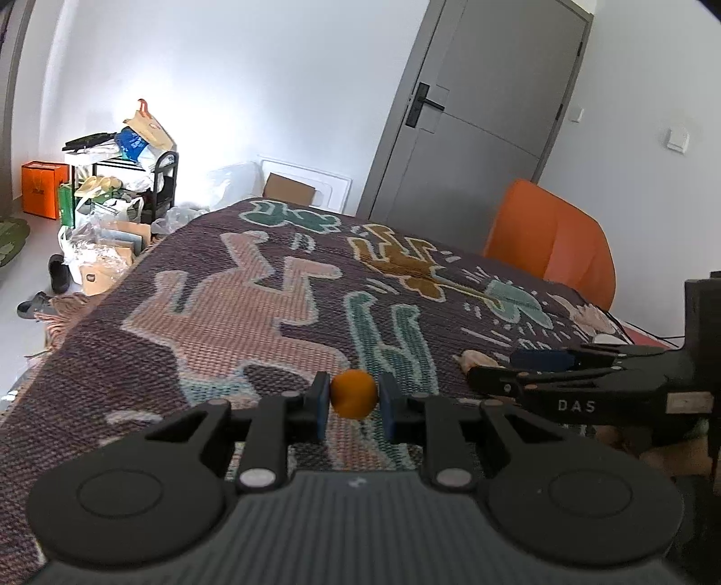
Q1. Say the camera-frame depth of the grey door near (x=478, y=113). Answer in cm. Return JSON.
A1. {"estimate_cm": 140.0}

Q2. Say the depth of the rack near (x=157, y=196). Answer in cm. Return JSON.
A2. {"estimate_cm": 140.2}

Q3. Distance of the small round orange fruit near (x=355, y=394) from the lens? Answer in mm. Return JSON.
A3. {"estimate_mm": 129}

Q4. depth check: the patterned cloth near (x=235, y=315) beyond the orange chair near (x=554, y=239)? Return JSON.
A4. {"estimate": false}

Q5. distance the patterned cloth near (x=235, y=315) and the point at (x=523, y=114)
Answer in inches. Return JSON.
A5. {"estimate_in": 70.5}

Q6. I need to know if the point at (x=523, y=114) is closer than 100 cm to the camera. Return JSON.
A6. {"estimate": false}

